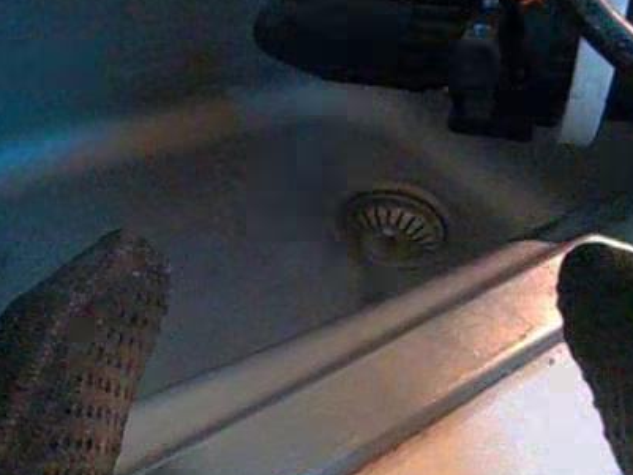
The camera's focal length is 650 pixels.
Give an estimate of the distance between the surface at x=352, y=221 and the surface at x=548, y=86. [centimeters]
28.9 centimetres
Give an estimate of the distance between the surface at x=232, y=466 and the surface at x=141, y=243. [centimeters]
4.7 centimetres
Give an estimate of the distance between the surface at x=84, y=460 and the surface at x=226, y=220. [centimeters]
37.5 centimetres
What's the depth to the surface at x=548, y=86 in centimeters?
17.8 centimetres
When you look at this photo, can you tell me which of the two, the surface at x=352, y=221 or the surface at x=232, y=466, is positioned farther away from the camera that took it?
the surface at x=352, y=221
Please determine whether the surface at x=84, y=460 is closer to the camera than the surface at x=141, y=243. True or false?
true
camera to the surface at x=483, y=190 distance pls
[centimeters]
48.9 centimetres
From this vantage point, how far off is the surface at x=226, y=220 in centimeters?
44.4 centimetres
